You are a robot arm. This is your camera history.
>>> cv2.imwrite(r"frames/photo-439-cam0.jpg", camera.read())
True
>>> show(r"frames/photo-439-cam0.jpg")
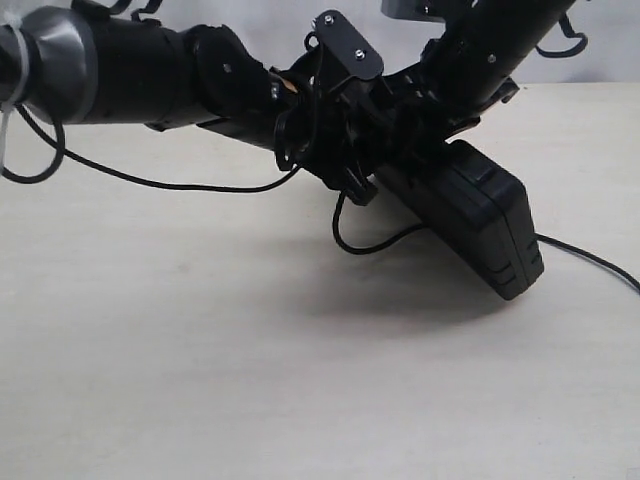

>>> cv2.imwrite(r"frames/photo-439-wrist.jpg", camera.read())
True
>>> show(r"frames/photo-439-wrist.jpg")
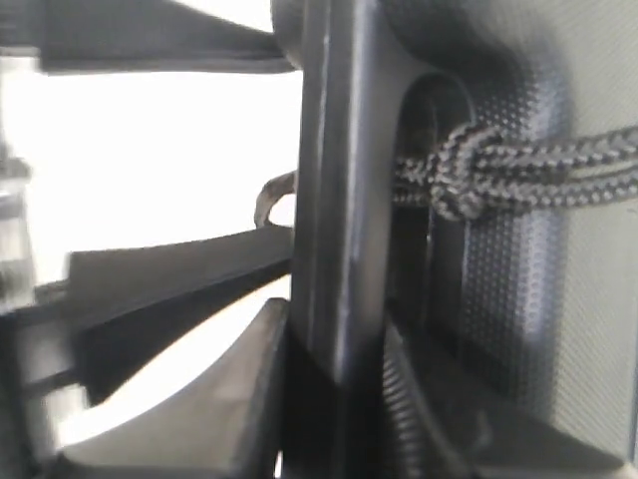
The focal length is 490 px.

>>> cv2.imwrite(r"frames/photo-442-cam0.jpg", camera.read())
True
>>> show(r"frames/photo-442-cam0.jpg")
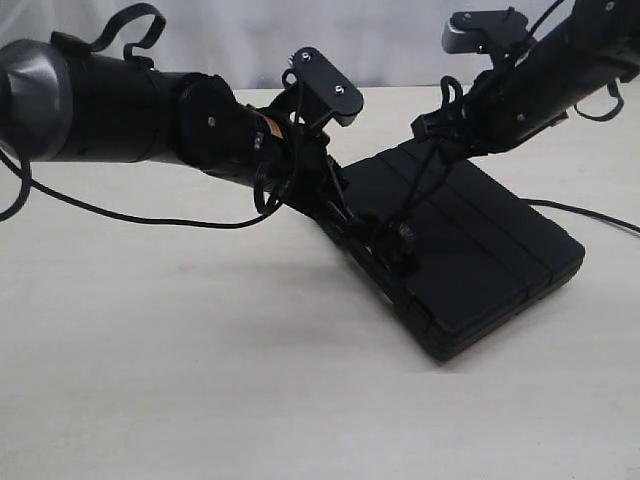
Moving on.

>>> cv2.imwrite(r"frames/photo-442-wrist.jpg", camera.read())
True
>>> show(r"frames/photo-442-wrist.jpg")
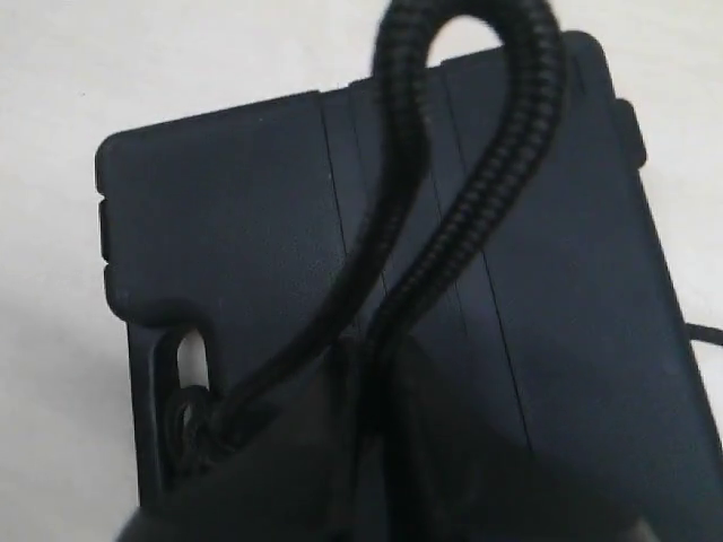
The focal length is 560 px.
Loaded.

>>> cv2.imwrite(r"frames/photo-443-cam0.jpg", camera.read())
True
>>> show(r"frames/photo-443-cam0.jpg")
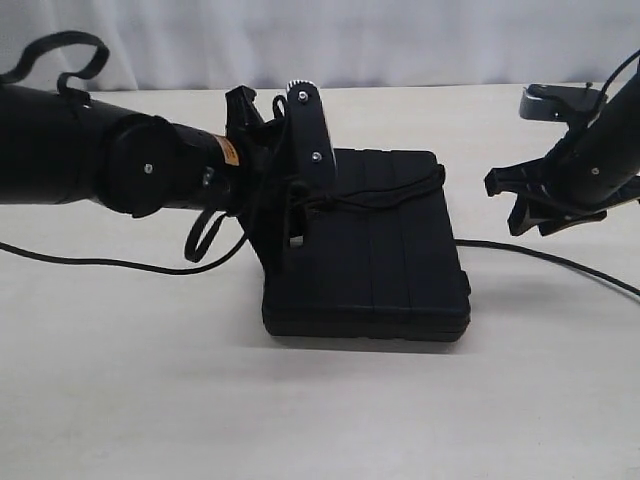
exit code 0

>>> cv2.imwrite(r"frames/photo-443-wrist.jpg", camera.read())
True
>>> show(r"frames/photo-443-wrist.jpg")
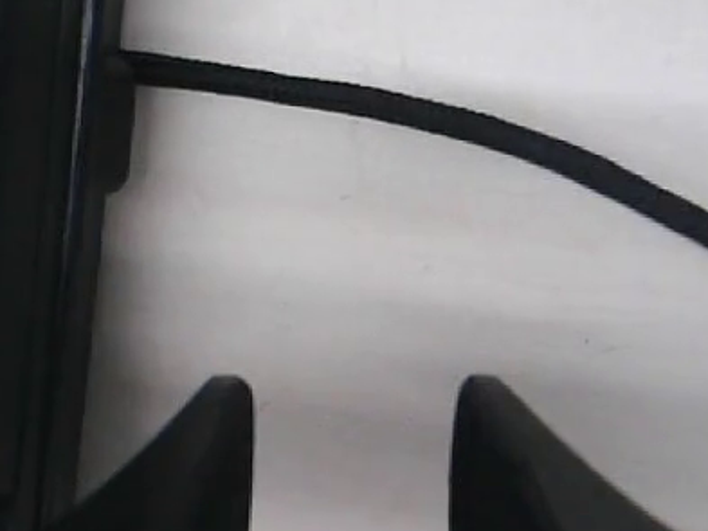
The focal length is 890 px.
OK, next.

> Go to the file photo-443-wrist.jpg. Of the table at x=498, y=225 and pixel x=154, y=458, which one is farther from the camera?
the table at x=498, y=225
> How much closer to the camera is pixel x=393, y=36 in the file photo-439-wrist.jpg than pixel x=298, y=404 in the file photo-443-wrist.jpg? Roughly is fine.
4 inches
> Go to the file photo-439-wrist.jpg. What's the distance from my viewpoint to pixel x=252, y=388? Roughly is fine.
about 3 inches
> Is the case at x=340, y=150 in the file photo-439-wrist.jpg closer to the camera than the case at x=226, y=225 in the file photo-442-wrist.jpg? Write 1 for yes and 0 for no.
1
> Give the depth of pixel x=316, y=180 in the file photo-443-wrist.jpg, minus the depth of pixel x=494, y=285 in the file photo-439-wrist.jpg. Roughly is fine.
4 inches
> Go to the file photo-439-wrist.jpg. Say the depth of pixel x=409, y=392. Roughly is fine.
about 3 inches
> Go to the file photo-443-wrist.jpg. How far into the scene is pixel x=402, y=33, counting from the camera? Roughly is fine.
about 8 inches
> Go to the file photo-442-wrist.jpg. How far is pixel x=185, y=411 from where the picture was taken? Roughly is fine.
about 8 inches
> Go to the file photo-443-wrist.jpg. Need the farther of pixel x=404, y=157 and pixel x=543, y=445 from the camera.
pixel x=404, y=157
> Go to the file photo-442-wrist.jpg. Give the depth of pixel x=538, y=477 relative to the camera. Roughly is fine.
about 3 inches
